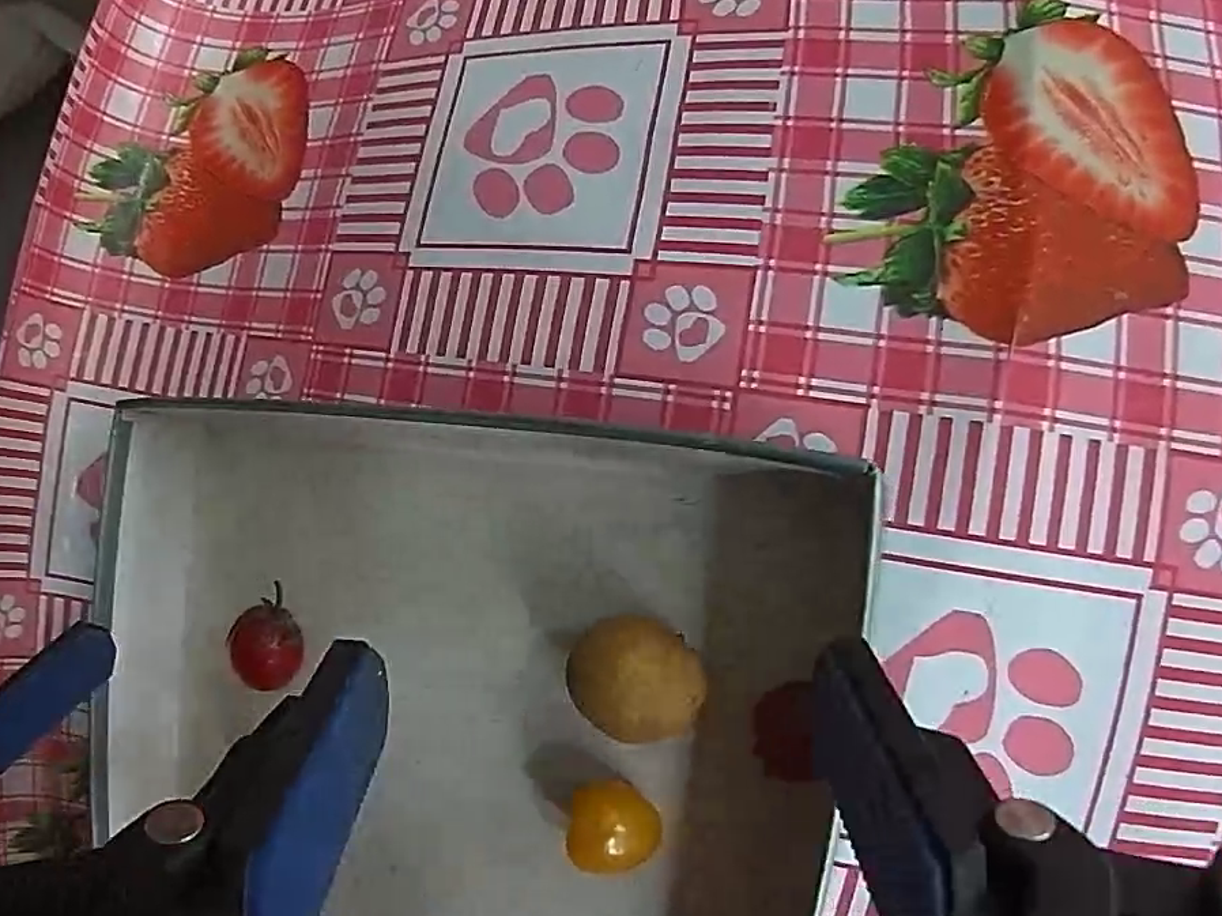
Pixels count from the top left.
Input: To slide the red cherry tomato located at (264, 647) toward the tan round fruit located at (634, 677), which way do I push it, left or right, from the camera's view?
Output: right
Input: Counting sideways only, which of the red cherry tomato located at (264, 647) or the tan round fruit located at (634, 677) sits farther from the right side of the frame?
Output: the red cherry tomato
